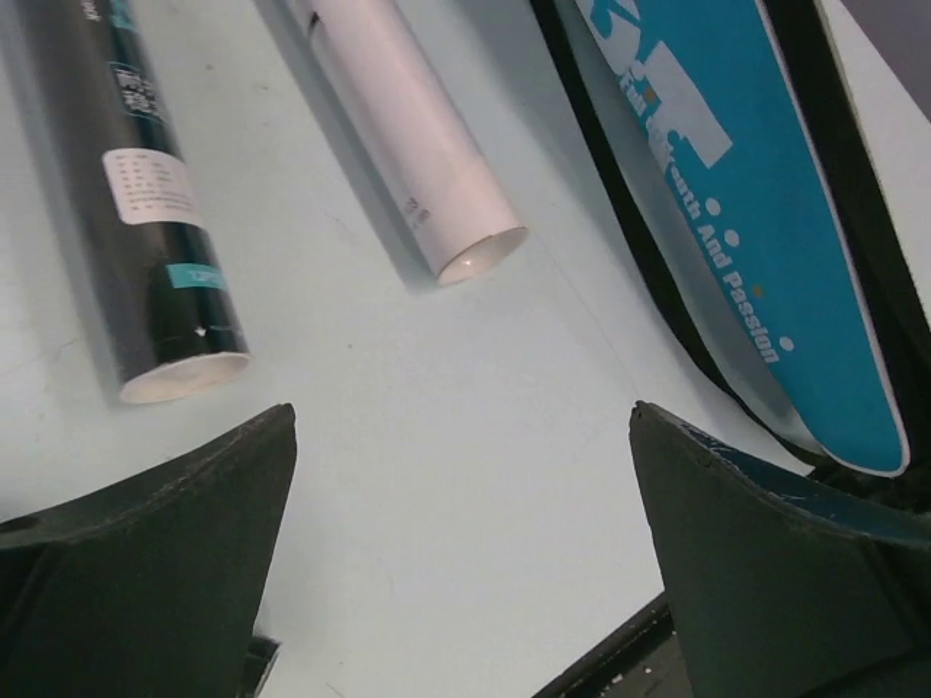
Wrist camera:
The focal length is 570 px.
### Looking at this photo directly, which side of the picture is the black tube at (124, 205) on, right or left?
Left.

### After a vertical cut through the gripper's center, which piece, left or right, should I keep to hold on to the black tube at (124, 205)?
Left.

